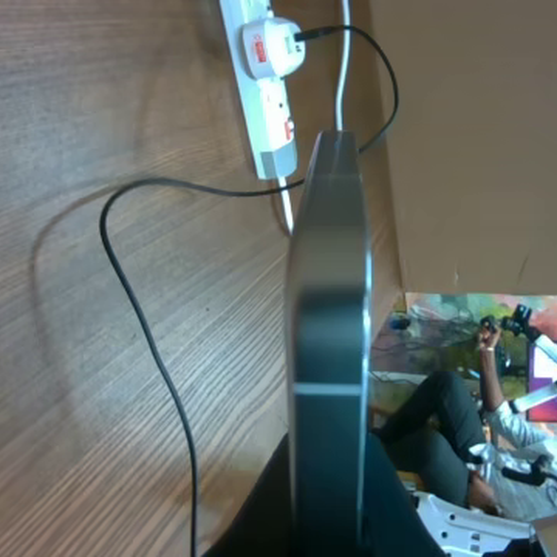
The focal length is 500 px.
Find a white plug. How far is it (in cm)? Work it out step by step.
Pixel: (274, 51)
Opposite edges: (244, 53), (302, 42)
Apparent size = √((302 - 244)² + (53 - 42)²) = 59 px
True size ≈ 5.7 cm
Depth = focal length × true size / apparent size = 500 × 5.7 / 59 = 48.3 cm
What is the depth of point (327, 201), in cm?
6.9
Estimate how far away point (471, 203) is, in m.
0.89
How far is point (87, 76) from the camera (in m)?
0.34
